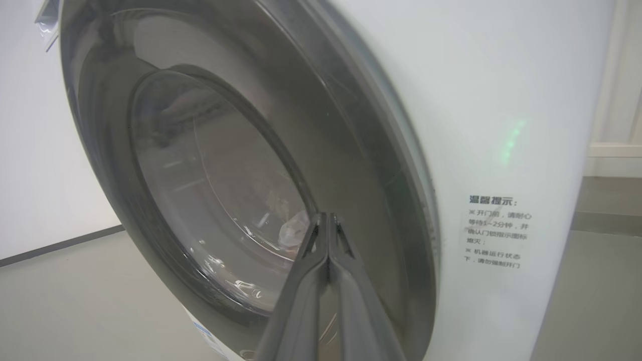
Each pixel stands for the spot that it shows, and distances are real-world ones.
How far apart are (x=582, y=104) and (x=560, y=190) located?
0.034 m

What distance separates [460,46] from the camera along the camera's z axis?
0.094 metres

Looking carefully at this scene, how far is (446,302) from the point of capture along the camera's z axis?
0.479 ft

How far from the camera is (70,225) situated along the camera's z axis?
4.356 ft

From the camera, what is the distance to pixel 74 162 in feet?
4.046

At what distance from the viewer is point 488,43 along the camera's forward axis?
0.291 ft

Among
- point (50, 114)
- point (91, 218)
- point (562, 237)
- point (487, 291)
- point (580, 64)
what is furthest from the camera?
point (91, 218)

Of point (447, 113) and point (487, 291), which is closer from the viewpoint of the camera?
point (447, 113)

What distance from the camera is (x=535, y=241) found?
0.107 metres

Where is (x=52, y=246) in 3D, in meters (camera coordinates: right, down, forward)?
(-1.501, 0.372, 1.313)

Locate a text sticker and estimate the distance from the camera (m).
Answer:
(496, 231), 0.114 m

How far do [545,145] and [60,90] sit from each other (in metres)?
1.714

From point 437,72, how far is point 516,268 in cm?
10.1

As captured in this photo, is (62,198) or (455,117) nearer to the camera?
(455,117)

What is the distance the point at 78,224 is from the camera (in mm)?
1343

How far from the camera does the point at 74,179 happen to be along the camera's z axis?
126.3 centimetres

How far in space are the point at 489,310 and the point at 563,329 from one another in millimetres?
610

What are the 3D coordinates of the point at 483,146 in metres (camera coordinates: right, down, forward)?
(0.071, -0.015, 0.103)
